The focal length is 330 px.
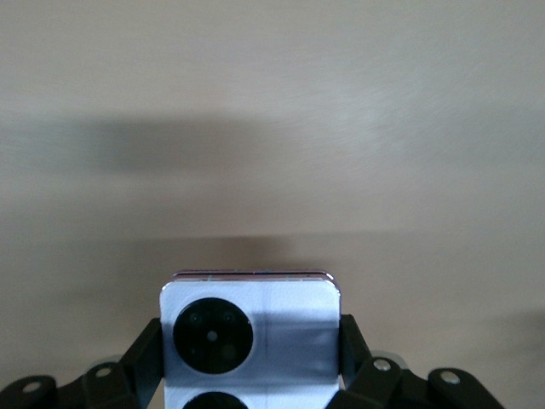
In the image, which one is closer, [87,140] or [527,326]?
[87,140]

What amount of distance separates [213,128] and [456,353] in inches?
8.84

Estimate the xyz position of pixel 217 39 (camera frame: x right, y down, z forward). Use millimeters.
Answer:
(-31, -91, 179)

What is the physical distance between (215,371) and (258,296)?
0.118 feet

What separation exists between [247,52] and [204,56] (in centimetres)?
2.4

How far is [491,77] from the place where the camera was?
191 mm

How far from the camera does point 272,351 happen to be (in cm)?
13.8

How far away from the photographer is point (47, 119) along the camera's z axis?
0.599ft

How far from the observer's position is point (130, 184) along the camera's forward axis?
0.193m

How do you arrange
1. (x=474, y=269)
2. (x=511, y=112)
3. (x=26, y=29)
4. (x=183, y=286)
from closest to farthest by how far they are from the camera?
(x=183, y=286), (x=26, y=29), (x=511, y=112), (x=474, y=269)

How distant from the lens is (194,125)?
18.8cm

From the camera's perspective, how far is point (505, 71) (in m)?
0.191

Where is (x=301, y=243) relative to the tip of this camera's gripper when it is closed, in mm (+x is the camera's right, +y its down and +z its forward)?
(27, -36, 43)

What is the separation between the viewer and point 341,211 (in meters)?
0.203

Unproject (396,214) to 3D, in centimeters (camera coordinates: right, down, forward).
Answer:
(7.6, 0.5, 20.6)

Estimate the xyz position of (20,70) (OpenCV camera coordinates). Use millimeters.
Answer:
(-138, -73, 177)

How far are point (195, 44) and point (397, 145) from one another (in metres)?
0.129

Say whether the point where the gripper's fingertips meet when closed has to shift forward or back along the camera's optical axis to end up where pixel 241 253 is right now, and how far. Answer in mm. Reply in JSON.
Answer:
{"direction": "forward", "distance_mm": 42}

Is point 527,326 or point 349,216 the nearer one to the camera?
point 349,216

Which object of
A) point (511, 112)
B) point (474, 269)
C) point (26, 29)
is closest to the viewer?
point (26, 29)

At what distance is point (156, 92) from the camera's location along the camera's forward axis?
0.183m

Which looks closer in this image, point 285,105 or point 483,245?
point 285,105

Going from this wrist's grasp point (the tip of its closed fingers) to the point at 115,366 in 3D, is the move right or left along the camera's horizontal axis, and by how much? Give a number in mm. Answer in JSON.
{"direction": "left", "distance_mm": 43}

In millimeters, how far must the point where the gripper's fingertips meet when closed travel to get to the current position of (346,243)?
80

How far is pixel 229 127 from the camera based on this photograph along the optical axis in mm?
189

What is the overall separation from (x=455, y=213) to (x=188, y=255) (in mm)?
170

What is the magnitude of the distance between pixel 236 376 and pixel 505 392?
22.2 cm
